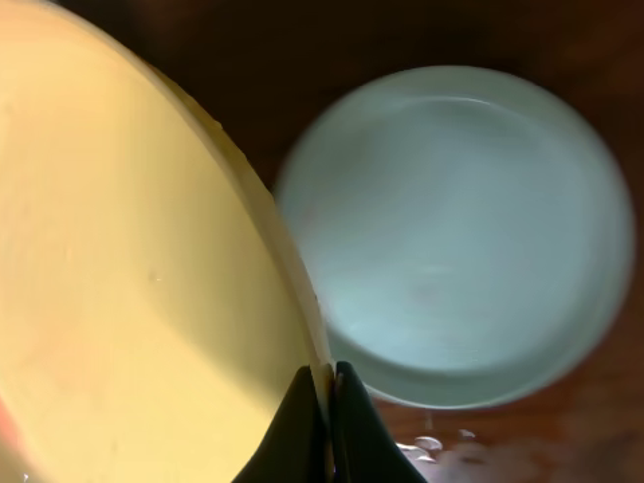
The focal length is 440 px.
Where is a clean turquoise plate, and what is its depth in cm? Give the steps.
Location: (466, 235)
Opposite edges: (407, 72), (524, 395)
Size in pixels = √((524 - 407)² + (395 - 72)²) = 344 px
Real size ≈ 19.3 cm
Distance from the camera = focal length · real size / size in pixels = 440 · 19.3 / 344 = 24.7 cm
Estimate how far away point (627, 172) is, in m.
0.23
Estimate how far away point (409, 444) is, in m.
0.26
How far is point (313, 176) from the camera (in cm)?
26.4
